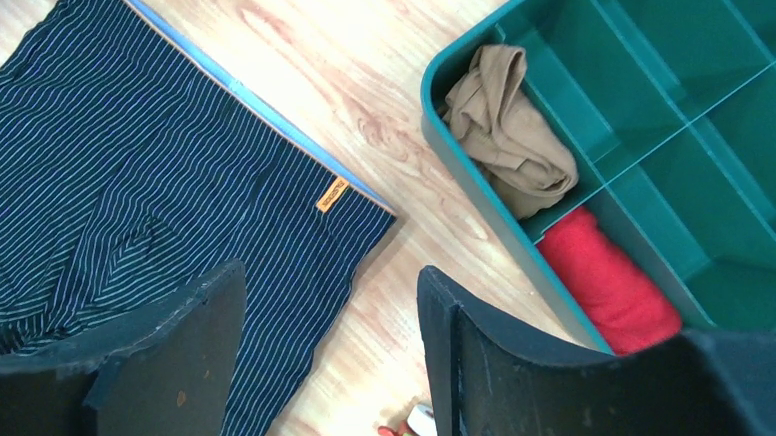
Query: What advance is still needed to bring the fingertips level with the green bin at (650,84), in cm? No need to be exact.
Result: 15 cm
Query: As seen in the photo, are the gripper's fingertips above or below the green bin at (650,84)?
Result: below
